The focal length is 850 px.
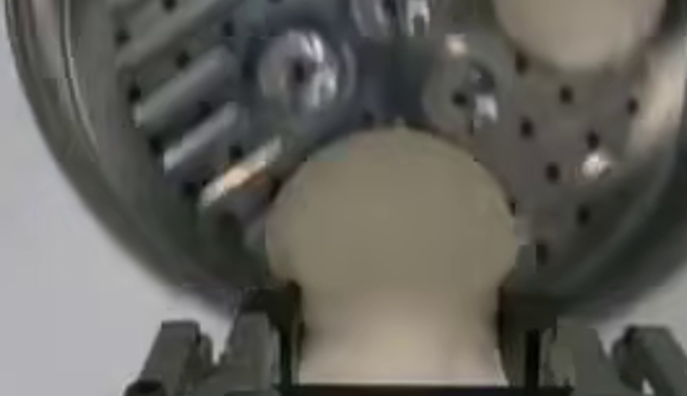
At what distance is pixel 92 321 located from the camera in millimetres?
492

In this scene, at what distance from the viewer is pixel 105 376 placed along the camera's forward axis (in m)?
0.491

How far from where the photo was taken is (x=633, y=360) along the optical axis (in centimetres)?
17.7

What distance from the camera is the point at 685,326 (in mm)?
514

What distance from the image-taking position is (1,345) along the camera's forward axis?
19.19 inches

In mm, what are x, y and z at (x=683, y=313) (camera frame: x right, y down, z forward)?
(203, 68, 515)

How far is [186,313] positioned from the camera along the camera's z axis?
0.493 metres

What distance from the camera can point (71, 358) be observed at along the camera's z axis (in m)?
0.490

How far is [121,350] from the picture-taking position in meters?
0.492

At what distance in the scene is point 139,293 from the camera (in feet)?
1.622
